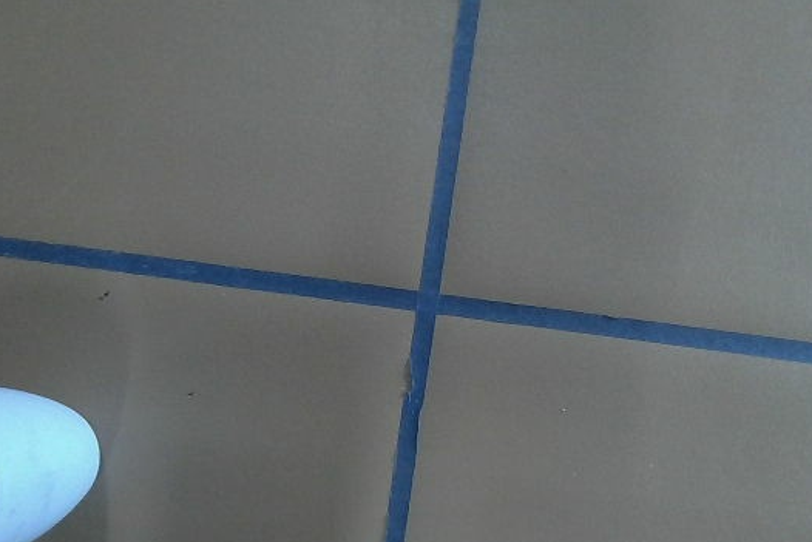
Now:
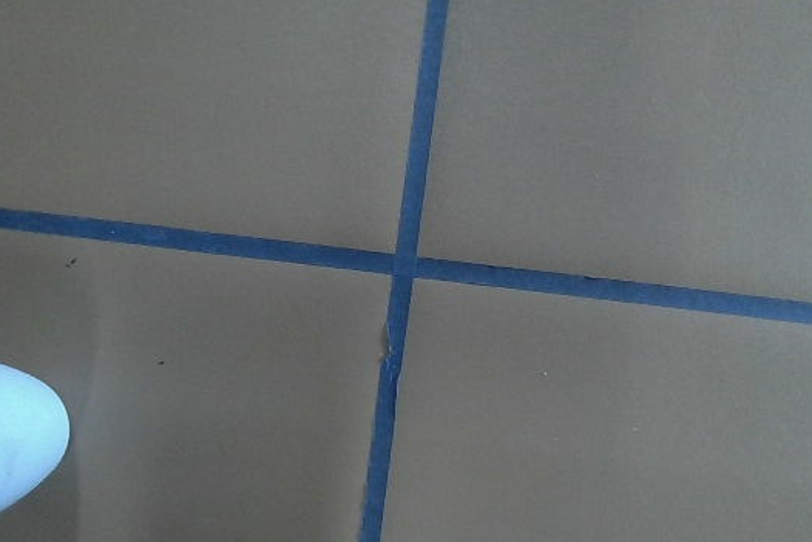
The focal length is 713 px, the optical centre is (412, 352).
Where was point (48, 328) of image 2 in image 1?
[81, 359]
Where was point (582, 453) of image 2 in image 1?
[600, 488]
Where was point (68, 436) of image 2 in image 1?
[98, 465]
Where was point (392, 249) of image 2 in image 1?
[416, 286]
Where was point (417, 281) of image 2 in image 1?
[440, 318]
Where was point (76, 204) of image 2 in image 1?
[110, 239]
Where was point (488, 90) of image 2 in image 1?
[511, 134]
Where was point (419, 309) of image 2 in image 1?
[441, 345]
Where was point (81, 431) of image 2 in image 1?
[110, 461]
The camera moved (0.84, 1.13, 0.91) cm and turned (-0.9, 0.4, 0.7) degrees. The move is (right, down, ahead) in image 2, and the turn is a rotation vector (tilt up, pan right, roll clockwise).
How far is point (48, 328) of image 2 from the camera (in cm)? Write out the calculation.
In image 1: (81, 359)
Lens distortion: small
With the camera's turn undone = (81, 359) rotated by (0.9, -0.4, -0.7) degrees = (75, 352)
Disparity in x = 75 - 48 = 27 px
Pixels from centre = 75 - 412 = -337 px
Depth = (focal length × move right - pixels from centre × move ahead) / disparity = (713 × 0.84 - (-337) × 0.91) / 27 = (598.92 - (-306.67)) / 27 = 905.59 / 27 = 33.5 cm
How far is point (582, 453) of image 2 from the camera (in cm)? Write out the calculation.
In image 1: (600, 488)
Lens distortion: small
With the camera's turn undone = (600, 488) rotated by (0.9, -0.4, -0.7) degrees = (596, 474)
Disparity in y = 474 - 453 = 21 px
Pixels from centre = 474 - 352 = 122 px
Depth = (focal length × move down - pixels from centre × move ahead) / disparity = (713 × 1.13 - 122 × 0.91) / 21 = (805.69 - 111.02) / 21 = 694.67 / 21 = 33.1 cm
